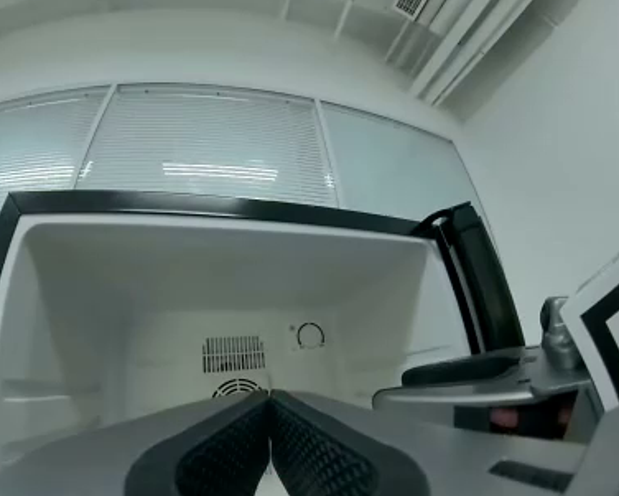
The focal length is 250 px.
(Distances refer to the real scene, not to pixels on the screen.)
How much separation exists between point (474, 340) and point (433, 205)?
4.043 ft

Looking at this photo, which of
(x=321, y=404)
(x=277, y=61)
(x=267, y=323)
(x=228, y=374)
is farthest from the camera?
(x=277, y=61)

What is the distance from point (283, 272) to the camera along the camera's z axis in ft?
0.80

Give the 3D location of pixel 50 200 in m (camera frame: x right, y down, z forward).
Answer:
(-0.177, -0.038, 0.115)

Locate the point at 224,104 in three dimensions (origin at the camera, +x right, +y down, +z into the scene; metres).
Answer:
(-0.389, -0.712, 1.080)

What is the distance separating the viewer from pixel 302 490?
2.66 inches

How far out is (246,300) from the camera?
0.983 feet

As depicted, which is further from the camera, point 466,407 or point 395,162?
point 395,162

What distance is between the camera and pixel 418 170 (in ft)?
4.50

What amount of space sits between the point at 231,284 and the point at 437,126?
197.2 cm

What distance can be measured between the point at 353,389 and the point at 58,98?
1.70 metres

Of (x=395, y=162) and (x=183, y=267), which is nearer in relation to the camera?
(x=183, y=267)

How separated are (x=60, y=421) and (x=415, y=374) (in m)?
0.29

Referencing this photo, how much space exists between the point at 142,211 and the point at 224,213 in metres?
0.06

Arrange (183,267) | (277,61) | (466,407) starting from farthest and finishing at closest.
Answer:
(277,61) > (183,267) > (466,407)

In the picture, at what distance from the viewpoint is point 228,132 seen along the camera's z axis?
101.3cm

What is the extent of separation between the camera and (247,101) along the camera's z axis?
1141 millimetres

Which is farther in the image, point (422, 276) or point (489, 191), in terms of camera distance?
point (489, 191)

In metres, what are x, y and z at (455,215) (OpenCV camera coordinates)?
(0.155, -0.036, 0.253)

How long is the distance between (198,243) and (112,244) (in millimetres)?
63

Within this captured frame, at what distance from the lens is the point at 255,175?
968mm

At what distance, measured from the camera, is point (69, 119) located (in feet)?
2.46

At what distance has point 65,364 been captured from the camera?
0.13 metres
